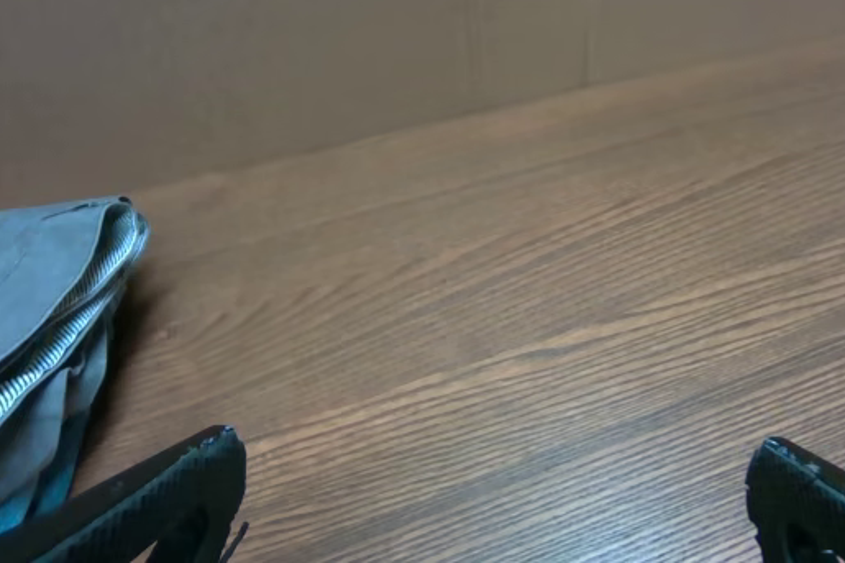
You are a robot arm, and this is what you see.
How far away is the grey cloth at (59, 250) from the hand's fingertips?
about 325 mm
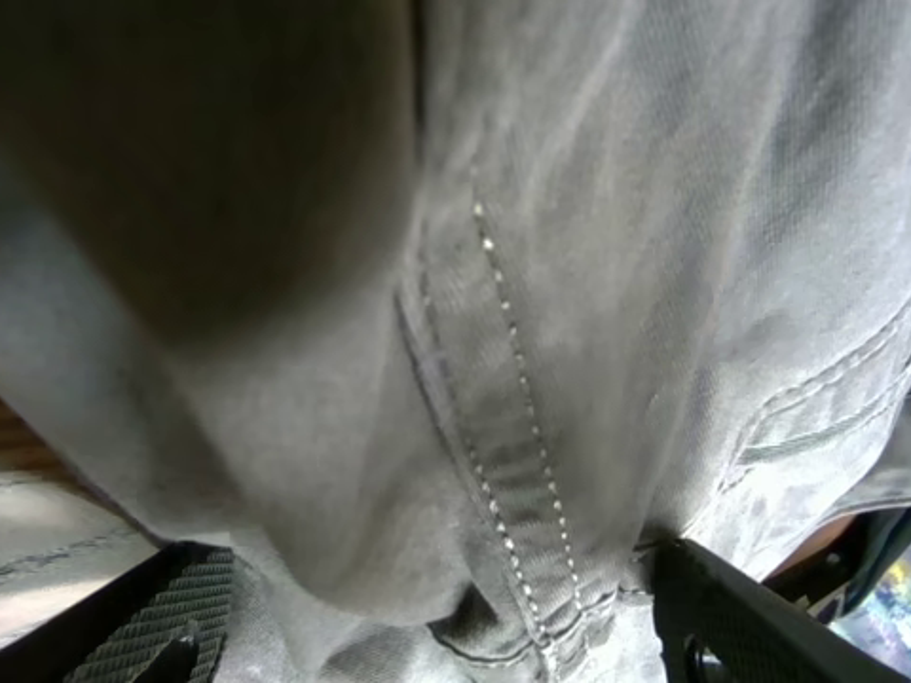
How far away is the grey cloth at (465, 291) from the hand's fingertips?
about 43 mm
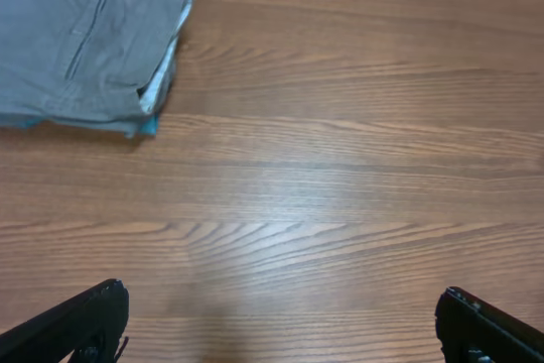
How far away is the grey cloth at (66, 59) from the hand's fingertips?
about 446 mm
